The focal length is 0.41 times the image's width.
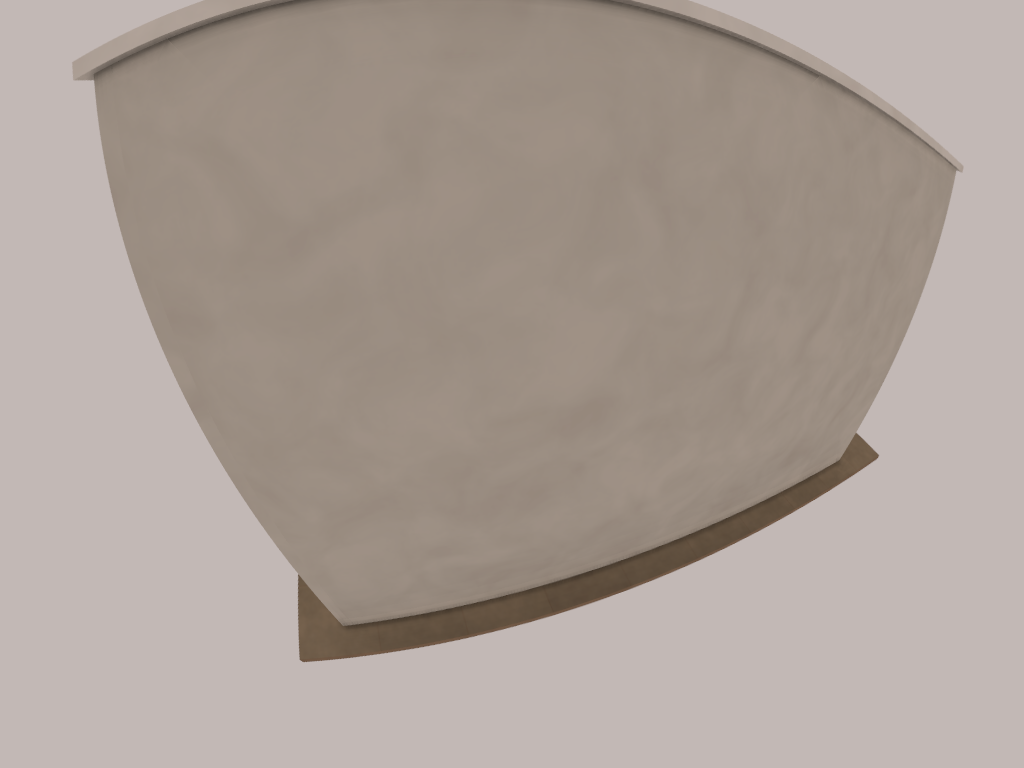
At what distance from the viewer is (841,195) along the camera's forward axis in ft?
4.049

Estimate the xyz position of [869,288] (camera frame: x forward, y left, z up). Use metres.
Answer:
(1.647, -1.954, 0.522)

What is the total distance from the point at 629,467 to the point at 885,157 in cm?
196.6

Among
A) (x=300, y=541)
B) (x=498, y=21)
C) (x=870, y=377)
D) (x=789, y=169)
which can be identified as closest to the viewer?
(x=498, y=21)

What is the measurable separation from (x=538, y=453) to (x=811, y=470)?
2.676 metres

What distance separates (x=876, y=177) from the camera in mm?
1224

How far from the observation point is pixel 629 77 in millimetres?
837

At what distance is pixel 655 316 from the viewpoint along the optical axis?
1321 millimetres

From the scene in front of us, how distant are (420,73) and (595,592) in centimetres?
252.2

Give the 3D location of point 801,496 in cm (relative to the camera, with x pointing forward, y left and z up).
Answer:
(266.6, -229.1, -89.0)

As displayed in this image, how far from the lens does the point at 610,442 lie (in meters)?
1.633

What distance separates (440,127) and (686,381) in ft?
4.175

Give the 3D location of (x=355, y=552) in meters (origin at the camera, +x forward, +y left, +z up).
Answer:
(1.601, 0.670, -0.721)

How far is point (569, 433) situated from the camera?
60.11 inches

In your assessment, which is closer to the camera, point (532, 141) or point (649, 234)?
point (532, 141)

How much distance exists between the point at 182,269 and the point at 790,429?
2931mm

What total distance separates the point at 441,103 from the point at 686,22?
0.720m

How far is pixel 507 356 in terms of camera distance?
1.245 metres

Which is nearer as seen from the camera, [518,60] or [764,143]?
[518,60]

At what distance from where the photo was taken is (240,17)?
1.662 feet

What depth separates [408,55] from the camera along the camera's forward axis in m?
0.692

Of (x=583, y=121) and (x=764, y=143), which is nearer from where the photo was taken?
(x=583, y=121)

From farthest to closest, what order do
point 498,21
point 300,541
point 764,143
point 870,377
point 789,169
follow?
point 870,377 → point 300,541 → point 789,169 → point 764,143 → point 498,21
